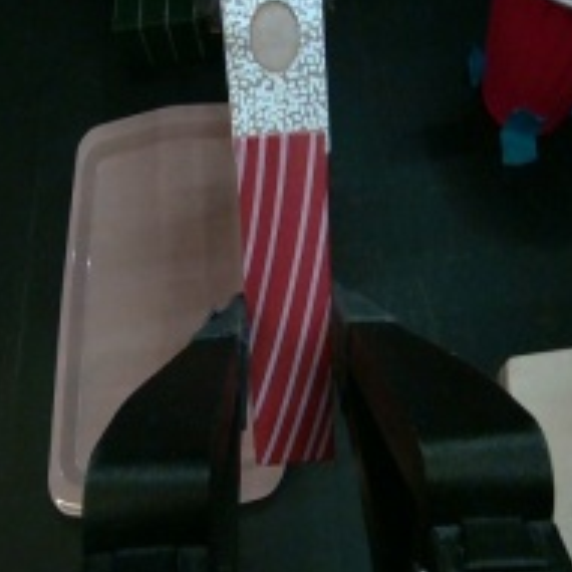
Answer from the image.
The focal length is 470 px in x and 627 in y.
Q: I'd like to know which is nearer the camera: the surface at <70, 16> or the salmon seen at <281, 206>.
A) the salmon seen at <281, 206>
B) the surface at <70, 16>
A: A)
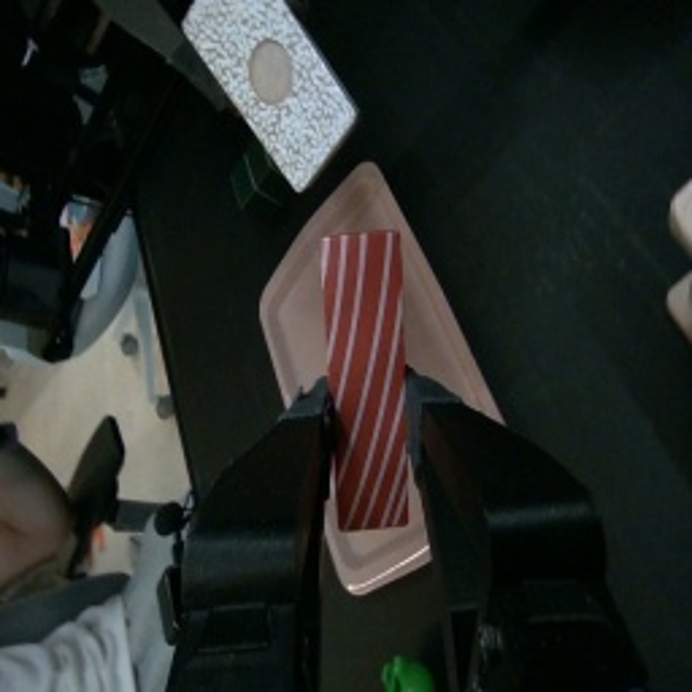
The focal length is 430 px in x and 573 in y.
Q: I'd like to know which is nearer the camera: the surface at <598, 279> or the surface at <341, 263>.
A) the surface at <598, 279>
B) the surface at <341, 263>
A: B)
